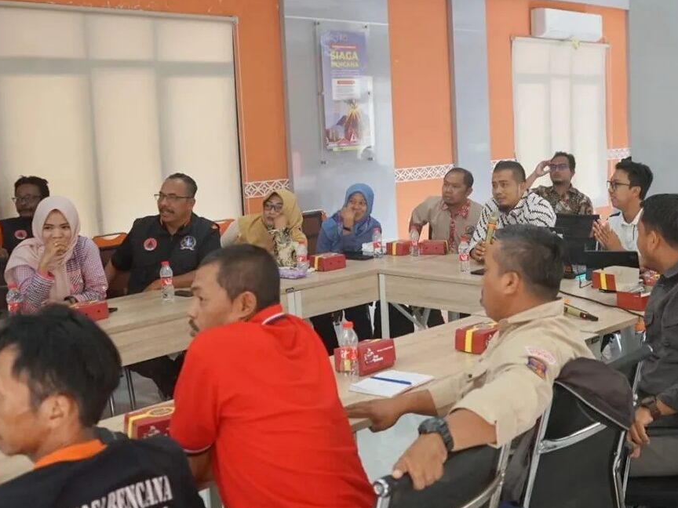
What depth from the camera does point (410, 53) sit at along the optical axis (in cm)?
894

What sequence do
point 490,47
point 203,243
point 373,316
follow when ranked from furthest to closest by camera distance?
point 490,47, point 373,316, point 203,243

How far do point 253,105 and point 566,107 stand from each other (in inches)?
195

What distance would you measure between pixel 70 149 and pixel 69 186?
10.6 inches

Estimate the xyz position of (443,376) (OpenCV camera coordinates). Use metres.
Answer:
(0.32, 0.38, 2.77)

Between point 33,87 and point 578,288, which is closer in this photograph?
point 578,288

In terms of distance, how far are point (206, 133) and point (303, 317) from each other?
322 cm

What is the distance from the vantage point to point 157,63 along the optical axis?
22.8 ft

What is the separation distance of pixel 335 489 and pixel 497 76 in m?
8.77

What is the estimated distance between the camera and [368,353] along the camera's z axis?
2.82 meters

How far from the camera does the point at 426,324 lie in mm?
5296

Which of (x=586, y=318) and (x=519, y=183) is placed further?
(x=519, y=183)

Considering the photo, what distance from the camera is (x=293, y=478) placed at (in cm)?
172

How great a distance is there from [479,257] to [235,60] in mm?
3541

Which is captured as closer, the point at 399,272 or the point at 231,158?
the point at 399,272

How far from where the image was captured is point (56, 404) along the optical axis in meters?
1.48

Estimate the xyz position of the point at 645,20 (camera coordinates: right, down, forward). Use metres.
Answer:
(2.01, -1.53, 5.85)

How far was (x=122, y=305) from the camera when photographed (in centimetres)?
416

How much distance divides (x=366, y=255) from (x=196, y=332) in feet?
10.8

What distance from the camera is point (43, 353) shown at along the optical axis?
58.4 inches

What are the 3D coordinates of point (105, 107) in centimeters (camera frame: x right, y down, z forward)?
(-171, -108, 668)

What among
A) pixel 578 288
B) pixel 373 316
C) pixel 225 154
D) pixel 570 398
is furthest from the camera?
pixel 225 154

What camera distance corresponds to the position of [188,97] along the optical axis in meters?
7.21
